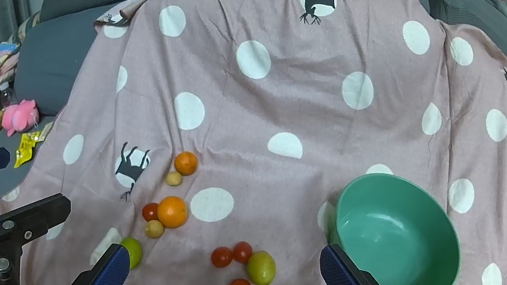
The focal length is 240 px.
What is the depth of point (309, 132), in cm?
43.8
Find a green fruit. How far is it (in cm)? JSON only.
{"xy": [260, 267], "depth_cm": 26.3}
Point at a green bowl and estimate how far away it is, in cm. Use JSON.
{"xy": [397, 242], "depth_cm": 30.0}
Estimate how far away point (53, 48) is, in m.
0.532
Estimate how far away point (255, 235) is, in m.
0.332
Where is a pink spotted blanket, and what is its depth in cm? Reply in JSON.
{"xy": [266, 127], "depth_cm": 45.4}
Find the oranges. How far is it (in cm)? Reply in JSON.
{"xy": [171, 212], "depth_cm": 32.6}
